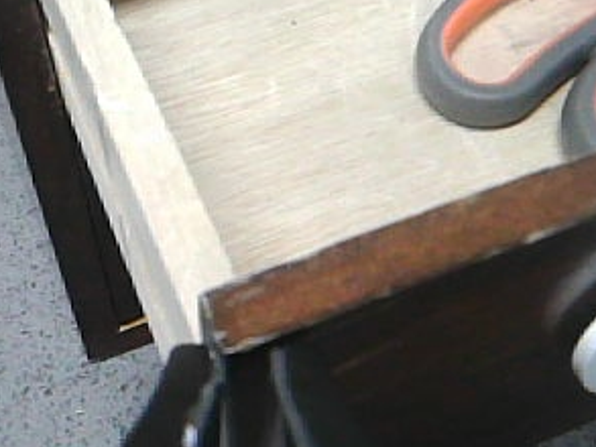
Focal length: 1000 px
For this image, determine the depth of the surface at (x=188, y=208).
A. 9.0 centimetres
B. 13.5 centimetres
B
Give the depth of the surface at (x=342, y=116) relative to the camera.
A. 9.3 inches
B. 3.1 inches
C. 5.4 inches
A
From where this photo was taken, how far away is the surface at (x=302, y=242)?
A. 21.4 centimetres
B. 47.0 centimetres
A
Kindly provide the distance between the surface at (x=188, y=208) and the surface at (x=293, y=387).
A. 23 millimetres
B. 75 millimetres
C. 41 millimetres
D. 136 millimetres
C
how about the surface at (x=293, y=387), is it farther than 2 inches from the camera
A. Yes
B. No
A
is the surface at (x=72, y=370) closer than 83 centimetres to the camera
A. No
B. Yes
B
